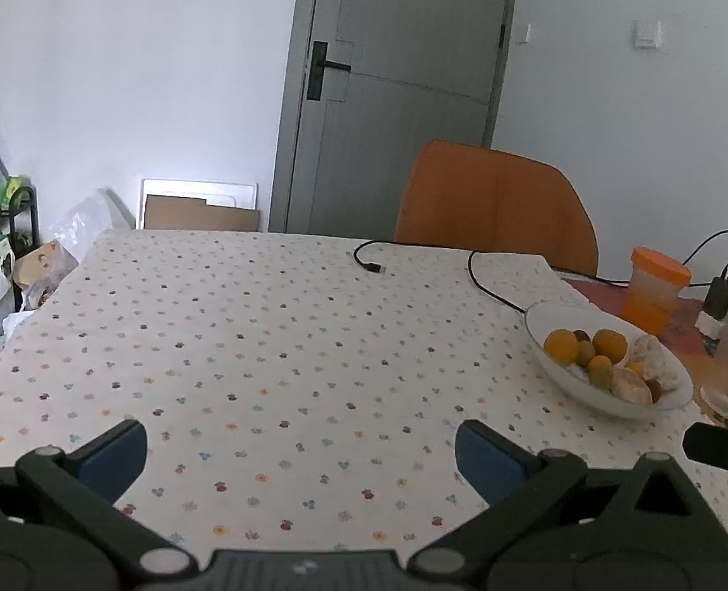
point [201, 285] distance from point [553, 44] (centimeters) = 160.2
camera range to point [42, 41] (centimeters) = 130.6
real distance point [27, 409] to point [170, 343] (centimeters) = 14.1
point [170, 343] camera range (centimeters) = 37.8
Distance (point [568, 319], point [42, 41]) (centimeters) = 194.3
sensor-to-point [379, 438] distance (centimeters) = 32.4
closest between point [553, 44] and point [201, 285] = point [201, 285]
